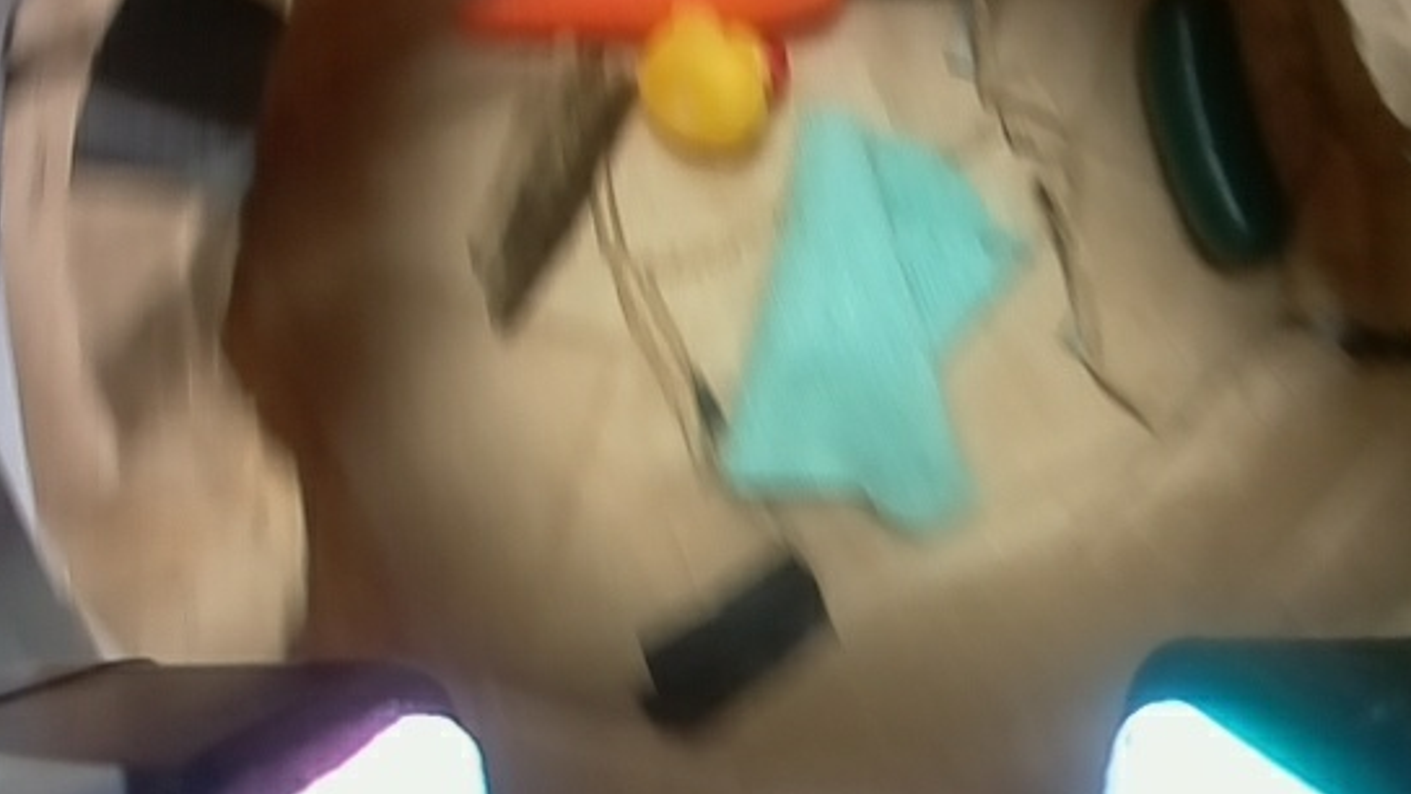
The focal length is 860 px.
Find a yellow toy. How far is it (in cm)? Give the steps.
Location: (706, 73)
Endpoints: (641, 60), (769, 102)
Apparent span = √((769 − 641)² + (102 − 60)²) = 135 px
True span ≈ 3.2 cm
Distance = focal length × true span / apparent span = 860 × 3.2 / 135 = 20.4 cm
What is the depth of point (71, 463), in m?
0.113
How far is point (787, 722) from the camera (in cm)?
21.9
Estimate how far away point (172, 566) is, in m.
0.114
